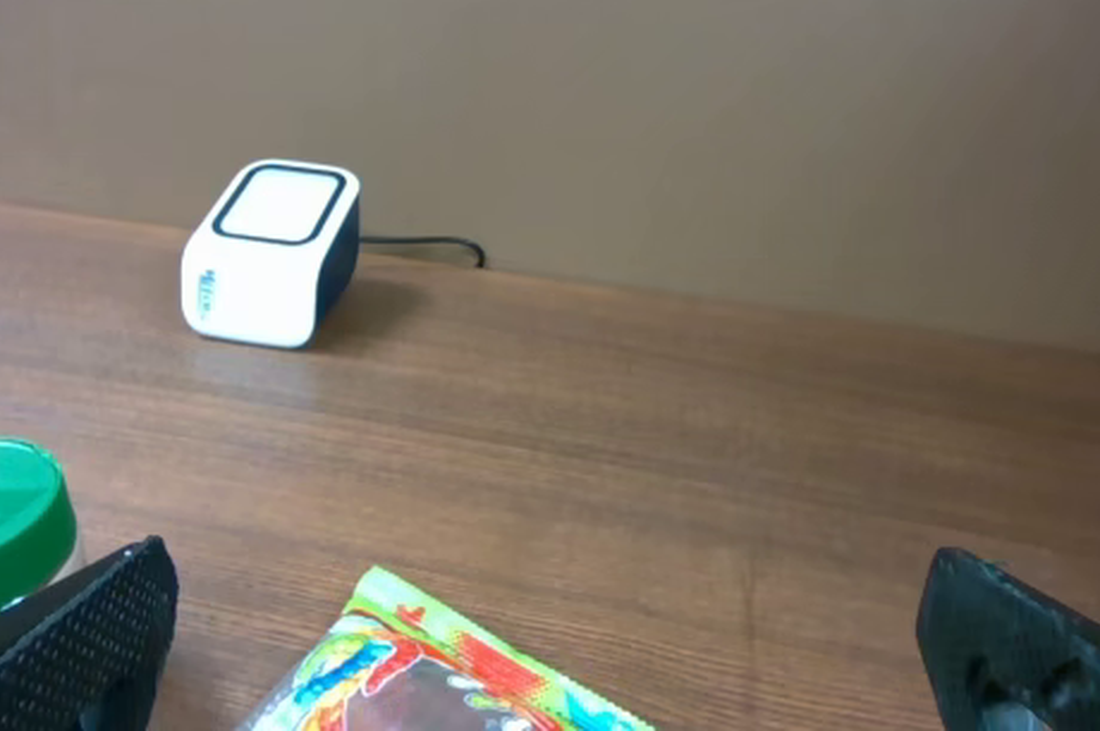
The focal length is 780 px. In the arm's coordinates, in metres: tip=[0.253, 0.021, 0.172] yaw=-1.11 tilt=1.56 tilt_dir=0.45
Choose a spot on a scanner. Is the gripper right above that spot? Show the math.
Scanner: at (271, 254)
Going straight down, the gripper lands: below the image
Error right in the image: about -0.161 m
Error up in the image: about 0.376 m
Image right, in the arm's axes = (cos(yaw), sin(yaw)) = (cos(-1.11), sin(-1.11)) = (0.445, -0.896)
Image up, in the arm's axes = (-sin(yaw), cos(yaw)) = (0.896, 0.445)
Move = error right * image right + error up * image up = -0.161 * (0.445, -0.896) + 0.376 * (0.896, 0.445) = (0.265, 0.312) m
New position = tip + move = (0.253, 0.021) + (0.265, 0.312) = (0.518, 0.333) m
Distance to move = sqrt(0.265^2 + 0.312^2) = 0.409 m
Lined up (within 0.02 m)? 0.409 >= 0.02, so no
